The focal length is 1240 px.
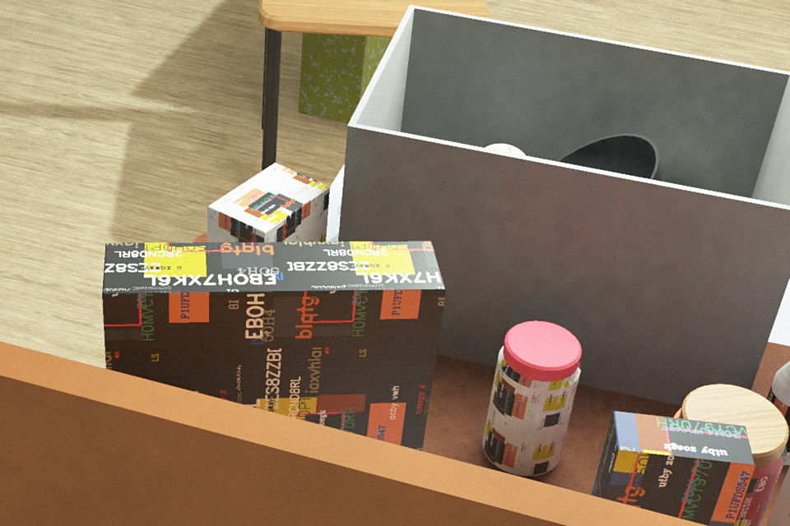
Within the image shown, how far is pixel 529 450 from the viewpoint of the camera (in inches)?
39.51

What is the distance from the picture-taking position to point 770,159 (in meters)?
1.204

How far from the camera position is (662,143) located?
4.136 ft

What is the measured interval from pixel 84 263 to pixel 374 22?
0.715 m

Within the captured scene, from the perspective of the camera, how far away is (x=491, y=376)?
1.128 meters

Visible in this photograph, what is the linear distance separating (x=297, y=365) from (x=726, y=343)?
46.3cm

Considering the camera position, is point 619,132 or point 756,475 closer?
point 756,475

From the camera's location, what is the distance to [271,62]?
2330 mm

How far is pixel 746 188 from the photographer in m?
1.269

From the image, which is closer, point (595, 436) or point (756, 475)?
point (756, 475)

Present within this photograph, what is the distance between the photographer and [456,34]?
124.1cm

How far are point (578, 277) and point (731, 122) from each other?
286 millimetres

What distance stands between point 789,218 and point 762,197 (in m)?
0.220

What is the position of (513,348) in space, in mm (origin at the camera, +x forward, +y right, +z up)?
(972, 92, -67)

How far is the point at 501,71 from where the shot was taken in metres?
1.254

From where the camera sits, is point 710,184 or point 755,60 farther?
point 755,60

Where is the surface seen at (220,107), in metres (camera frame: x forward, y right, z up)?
(2.918, -0.408, 0.366)

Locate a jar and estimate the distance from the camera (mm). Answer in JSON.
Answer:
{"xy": [532, 398], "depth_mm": 972}
